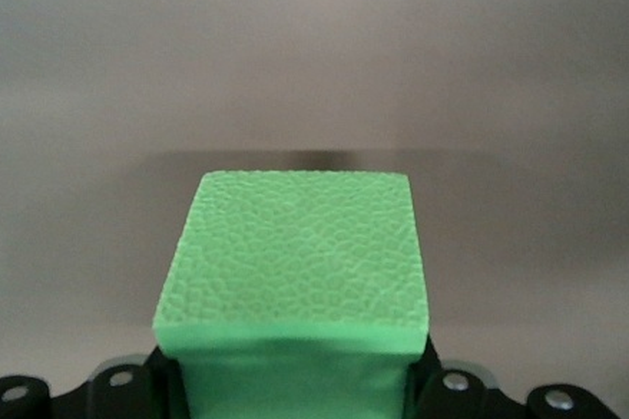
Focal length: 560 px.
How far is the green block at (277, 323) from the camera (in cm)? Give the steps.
Actual size ≈ 5.8 cm
Opposite edges: (154, 323), (427, 323)
Apparent size = 427 - 154 = 273 px
Distance = focal length * actual size / apparent size = 560 * 5.8 / 273 = 11.9 cm
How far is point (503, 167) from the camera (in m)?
0.206
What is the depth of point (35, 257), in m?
0.220
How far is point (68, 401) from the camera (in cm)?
11.4
